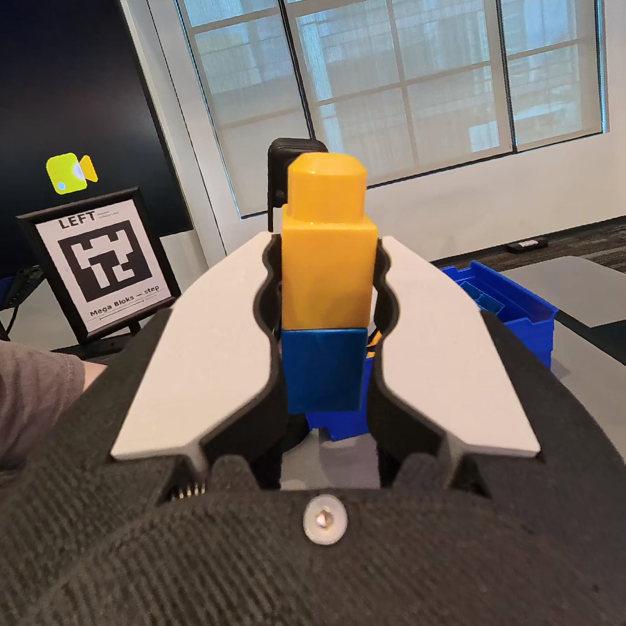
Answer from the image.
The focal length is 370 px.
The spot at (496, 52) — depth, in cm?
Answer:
246.5
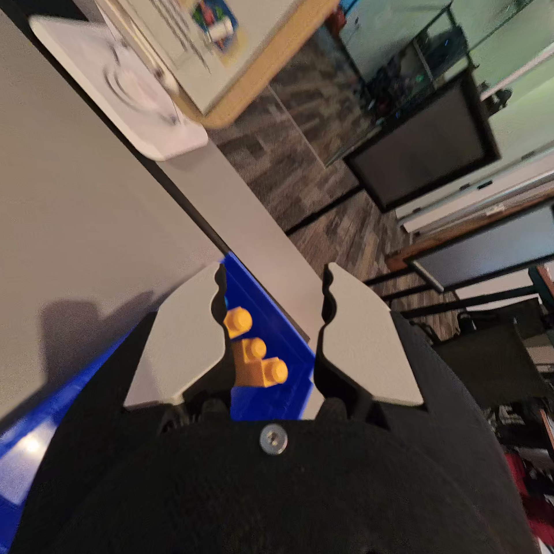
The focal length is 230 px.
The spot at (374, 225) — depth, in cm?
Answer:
306.5
